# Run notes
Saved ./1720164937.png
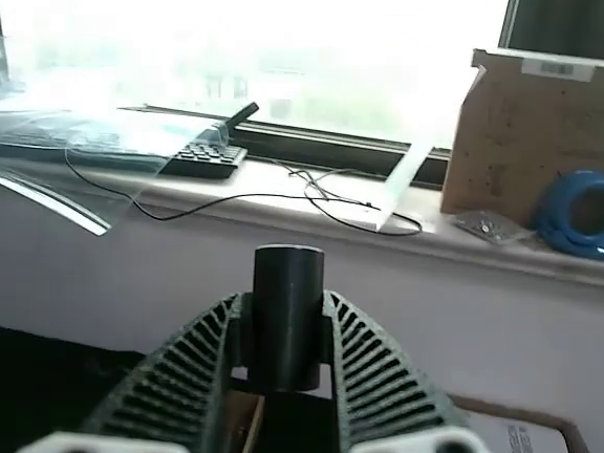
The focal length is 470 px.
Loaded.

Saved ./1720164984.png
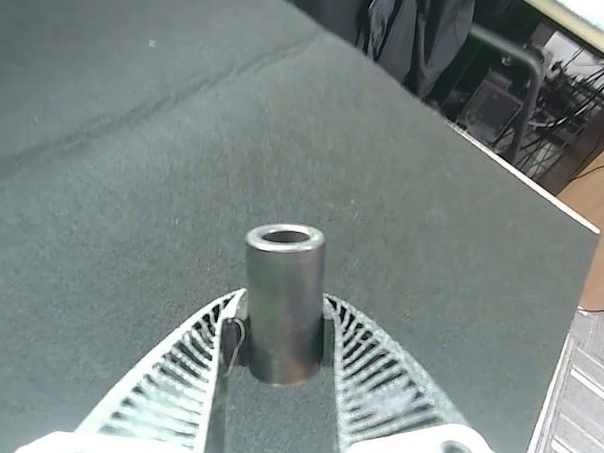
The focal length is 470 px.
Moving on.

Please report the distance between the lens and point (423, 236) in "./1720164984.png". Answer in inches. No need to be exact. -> 13 inches.
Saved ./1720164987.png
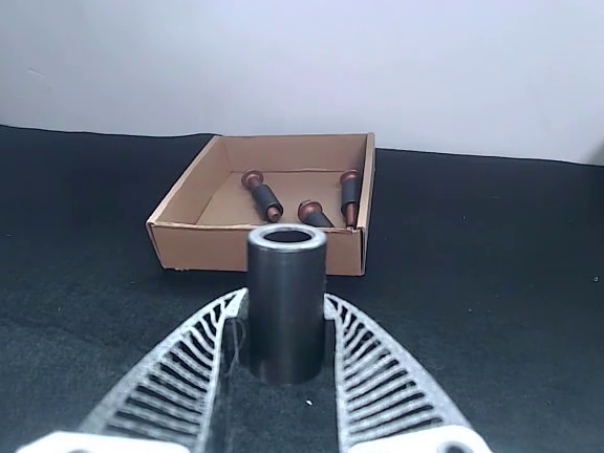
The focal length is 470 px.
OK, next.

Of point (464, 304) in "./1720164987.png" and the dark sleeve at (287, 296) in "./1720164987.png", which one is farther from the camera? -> The more distant is point (464, 304) in "./1720164987.png".
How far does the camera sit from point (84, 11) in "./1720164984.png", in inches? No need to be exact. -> It's 15 inches away.
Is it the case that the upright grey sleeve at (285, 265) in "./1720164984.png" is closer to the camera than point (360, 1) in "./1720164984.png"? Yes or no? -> yes
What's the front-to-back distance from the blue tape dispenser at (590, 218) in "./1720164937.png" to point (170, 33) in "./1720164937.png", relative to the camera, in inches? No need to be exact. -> Just about 9 inches.
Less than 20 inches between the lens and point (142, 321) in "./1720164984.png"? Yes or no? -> yes
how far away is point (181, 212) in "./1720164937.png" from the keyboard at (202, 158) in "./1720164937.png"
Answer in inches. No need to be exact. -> It's about 3 inches.
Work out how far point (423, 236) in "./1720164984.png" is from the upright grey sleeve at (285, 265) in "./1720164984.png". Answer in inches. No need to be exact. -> It's about 9 inches.
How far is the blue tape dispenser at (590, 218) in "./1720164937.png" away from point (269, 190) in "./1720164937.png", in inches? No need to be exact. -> The distance is about 15 inches.
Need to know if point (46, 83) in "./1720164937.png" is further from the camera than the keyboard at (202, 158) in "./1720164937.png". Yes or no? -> yes
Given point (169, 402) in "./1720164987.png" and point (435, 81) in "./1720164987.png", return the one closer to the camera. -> point (169, 402) in "./1720164987.png"
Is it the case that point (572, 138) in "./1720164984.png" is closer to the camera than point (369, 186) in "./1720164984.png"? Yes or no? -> no
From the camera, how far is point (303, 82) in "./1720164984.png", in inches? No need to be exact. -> It's roughly 16 inches from the lens.
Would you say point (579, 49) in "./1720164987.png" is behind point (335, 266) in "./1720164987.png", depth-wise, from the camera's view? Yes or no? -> yes
